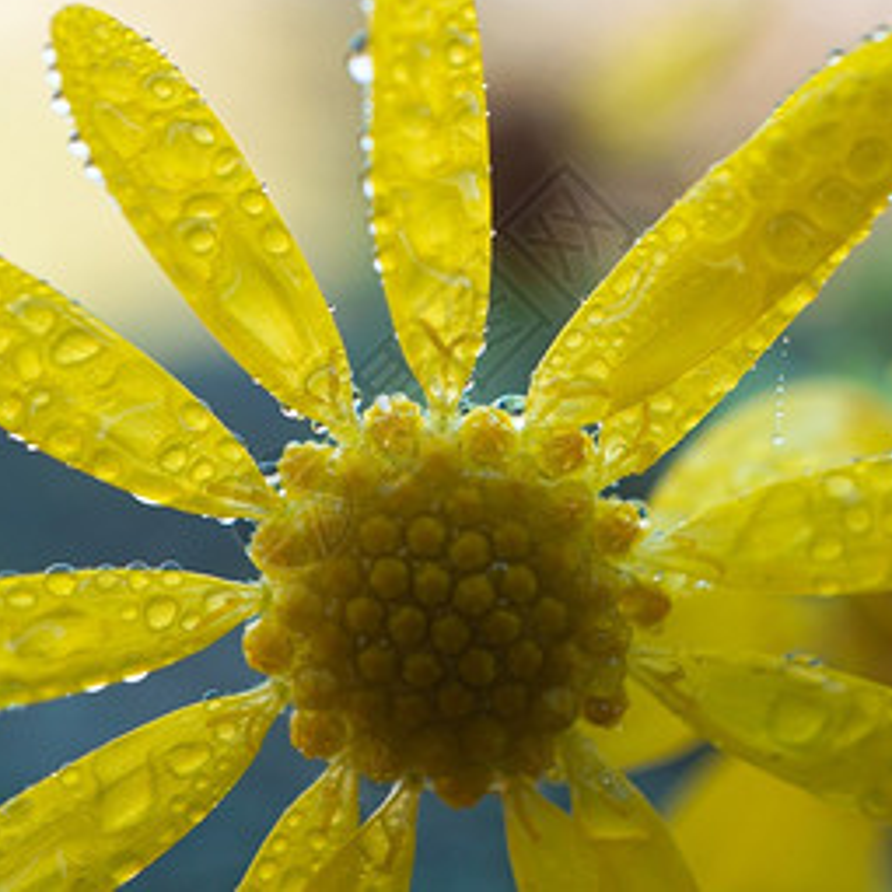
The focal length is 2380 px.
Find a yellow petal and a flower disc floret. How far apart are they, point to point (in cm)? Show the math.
Yellow petal: at (428, 148), depth ~ 7.1 cm
Flower disc floret: at (442, 599), depth ~ 7.2 cm
Offset in the image plane ~ 1.4 cm
Depth offset = 7.2 - 7.1 = 0.1 cm
Distance = sqrt(offset in the image plane**2 + depth offset**2) = sqrt(1.4**2 + 0.1**2) = 1.4 cm
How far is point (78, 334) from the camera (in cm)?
7.2
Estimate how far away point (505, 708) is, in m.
0.072
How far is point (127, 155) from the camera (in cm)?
7.0
